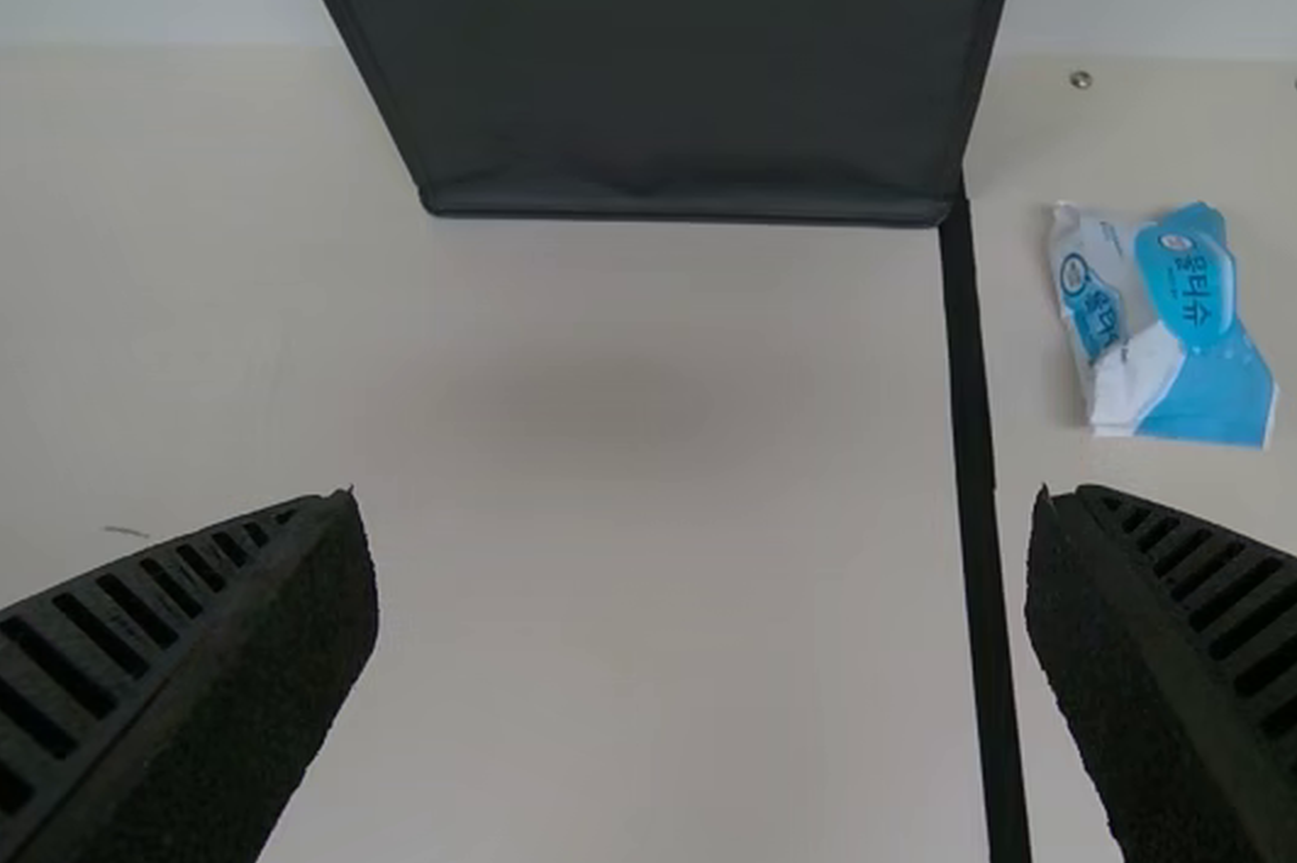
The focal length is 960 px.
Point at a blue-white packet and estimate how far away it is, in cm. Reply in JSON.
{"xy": [1171, 369], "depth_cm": 45.1}
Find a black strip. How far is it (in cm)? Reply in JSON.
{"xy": [959, 291], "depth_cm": 52.2}
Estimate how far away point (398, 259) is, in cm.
52.6
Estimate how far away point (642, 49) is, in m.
0.439
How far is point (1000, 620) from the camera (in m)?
0.444
